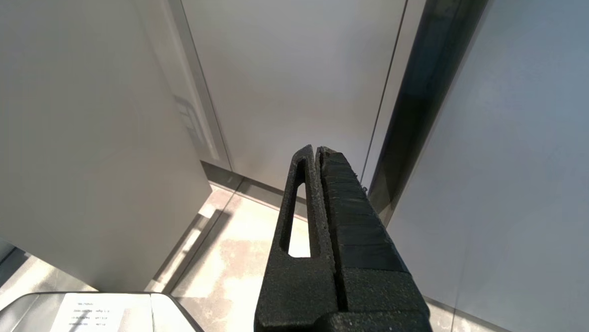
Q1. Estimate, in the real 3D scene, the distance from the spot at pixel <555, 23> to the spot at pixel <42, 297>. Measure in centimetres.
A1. about 71.2 cm

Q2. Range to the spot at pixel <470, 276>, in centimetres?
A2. about 57.4 cm

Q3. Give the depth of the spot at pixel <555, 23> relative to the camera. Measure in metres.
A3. about 0.247 m

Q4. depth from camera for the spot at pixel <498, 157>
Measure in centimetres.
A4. about 36.1 cm

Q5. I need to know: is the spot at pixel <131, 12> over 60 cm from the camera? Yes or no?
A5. no

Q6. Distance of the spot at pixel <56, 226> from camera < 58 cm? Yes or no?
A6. yes

